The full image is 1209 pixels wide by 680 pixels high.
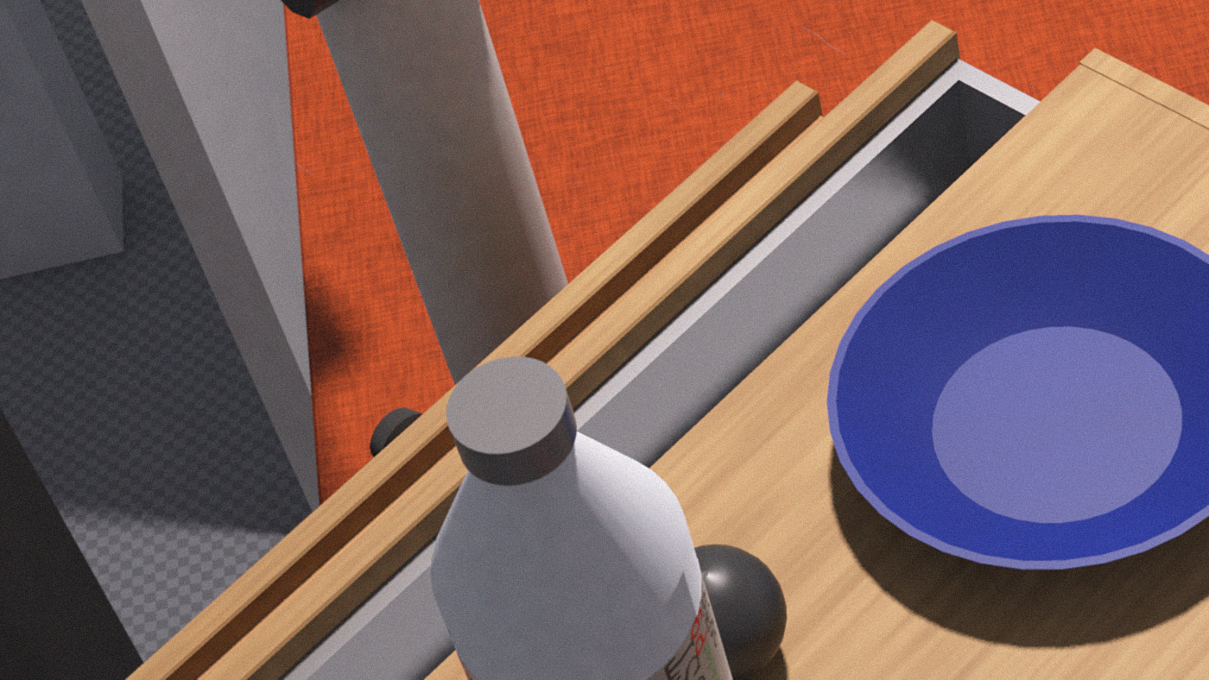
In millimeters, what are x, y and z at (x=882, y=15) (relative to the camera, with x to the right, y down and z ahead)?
(156, -183, 1656)

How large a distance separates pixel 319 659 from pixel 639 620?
0.247 meters

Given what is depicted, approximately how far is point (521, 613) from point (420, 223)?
476 millimetres

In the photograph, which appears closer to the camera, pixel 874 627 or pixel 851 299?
pixel 874 627

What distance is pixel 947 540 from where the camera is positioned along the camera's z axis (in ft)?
2.922

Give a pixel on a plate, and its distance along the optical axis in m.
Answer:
(1033,393), 0.943 m

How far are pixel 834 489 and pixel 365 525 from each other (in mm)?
229

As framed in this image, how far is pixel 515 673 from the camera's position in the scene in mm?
749

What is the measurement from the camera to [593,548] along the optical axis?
0.732 meters

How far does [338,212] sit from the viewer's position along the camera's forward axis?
64.57 inches

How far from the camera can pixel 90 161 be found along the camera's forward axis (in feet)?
8.884

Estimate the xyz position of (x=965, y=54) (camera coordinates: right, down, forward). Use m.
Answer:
(0.199, -0.158, 1.624)

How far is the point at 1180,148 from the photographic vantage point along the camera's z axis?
3.289ft

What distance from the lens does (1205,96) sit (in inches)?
61.84

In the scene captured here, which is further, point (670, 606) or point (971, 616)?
point (971, 616)

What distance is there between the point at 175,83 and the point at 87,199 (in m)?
0.643

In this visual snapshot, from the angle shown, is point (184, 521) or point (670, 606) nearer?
point (670, 606)

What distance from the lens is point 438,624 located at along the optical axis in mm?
999
